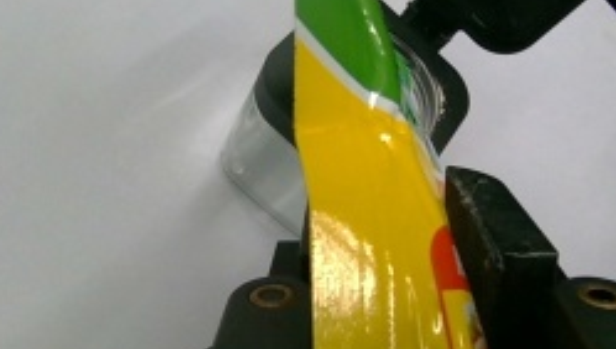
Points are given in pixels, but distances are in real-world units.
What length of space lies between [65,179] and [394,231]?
0.198 metres

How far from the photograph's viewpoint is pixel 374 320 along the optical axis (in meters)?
0.069

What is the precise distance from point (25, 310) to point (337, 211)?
18.3 centimetres

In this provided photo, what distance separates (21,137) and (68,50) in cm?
4.8

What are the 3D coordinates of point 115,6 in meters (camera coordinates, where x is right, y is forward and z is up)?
(-0.094, 0.276, 0.082)

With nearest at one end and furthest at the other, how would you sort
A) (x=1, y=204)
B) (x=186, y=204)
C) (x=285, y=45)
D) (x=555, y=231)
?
(x=285, y=45) → (x=1, y=204) → (x=186, y=204) → (x=555, y=231)

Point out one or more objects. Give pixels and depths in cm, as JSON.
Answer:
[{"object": "bag", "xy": [377, 280], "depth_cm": 7.3}, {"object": "jar", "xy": [265, 152], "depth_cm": 22.1}]

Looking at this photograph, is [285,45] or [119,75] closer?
[285,45]

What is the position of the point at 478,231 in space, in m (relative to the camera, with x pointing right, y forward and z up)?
(0.027, 0.083, -0.009)

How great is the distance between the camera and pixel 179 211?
0.250 m

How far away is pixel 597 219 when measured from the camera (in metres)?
0.339

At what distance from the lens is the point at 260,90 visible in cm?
19.7

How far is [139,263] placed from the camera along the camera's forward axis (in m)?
0.236

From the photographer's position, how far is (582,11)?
40.5 cm

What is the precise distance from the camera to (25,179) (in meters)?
0.233

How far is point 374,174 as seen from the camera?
85 millimetres

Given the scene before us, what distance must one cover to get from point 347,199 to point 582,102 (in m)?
0.349

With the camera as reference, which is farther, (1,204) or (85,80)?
(85,80)
